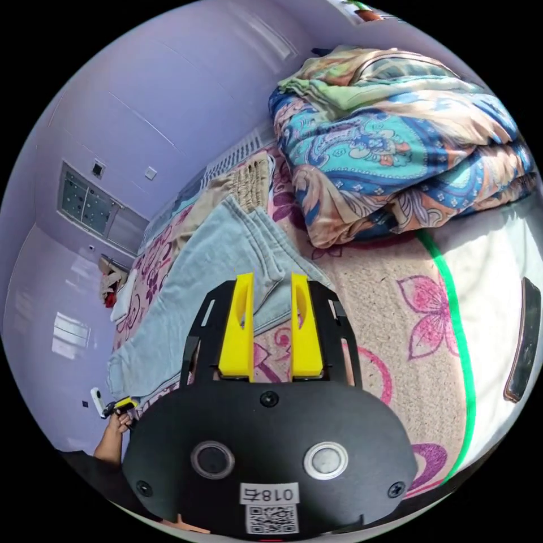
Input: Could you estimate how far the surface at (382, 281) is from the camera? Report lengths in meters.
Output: about 0.170 m
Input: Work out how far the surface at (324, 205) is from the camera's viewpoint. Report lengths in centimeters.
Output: about 16.6 cm
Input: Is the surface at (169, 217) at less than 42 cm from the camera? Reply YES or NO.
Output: NO
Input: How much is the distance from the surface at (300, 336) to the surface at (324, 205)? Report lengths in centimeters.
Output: about 15.1 cm
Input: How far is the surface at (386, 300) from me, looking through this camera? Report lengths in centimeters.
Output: about 16.1 cm
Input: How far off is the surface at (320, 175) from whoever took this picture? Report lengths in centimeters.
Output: about 16.8 cm
